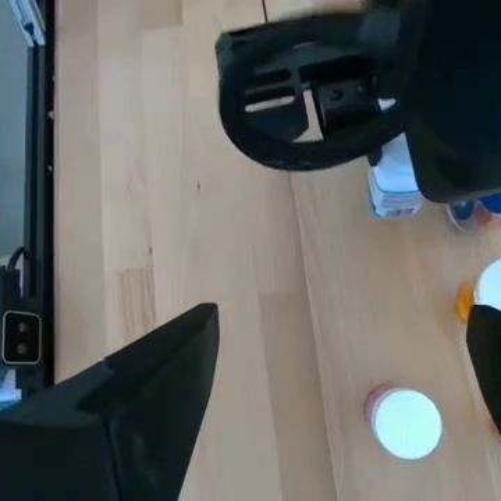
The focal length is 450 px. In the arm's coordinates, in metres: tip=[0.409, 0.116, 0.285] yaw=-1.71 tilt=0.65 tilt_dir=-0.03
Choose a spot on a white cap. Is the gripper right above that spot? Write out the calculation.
White cap: at (407, 423)
Where the gripper would land: (339, 364)
Offset right in the image ≈ 0.039 m
Offset up in the image ≈ -0.037 m
Image right, in the arm's axes = (cos(yaw), sin(yaw)) = (cos(-1.71), sin(-1.71)) = (-0.139, -0.990)
Image up, in the arm's axes = (-sin(yaw), cos(yaw)) = (0.990, -0.139)
Move = offset right · image right + offset up · image up = 0.039 · (-0.139, -0.990) + (-0.037) · (0.990, -0.139) = (-0.042, -0.033) m
Target = tip + move = (0.409, 0.116) + (-0.042, -0.033) = (0.367, 0.083) m
Distance to move = √((-0.042)² + (-0.033)²) = 0.053 m
Lined up (within 0.02 m)? 0.053 ≥ 0.02, so no
